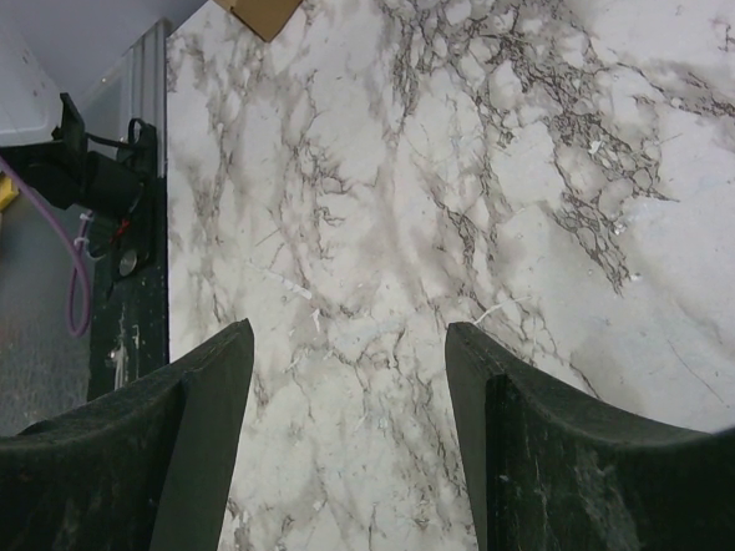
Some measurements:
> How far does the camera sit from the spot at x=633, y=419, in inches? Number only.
3.0
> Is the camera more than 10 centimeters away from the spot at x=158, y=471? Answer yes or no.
No
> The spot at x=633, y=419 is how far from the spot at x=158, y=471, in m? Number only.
0.078
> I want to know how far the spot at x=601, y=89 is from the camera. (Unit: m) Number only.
0.299
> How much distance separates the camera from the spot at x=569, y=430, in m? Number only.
0.067
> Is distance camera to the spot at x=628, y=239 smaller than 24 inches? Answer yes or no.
Yes
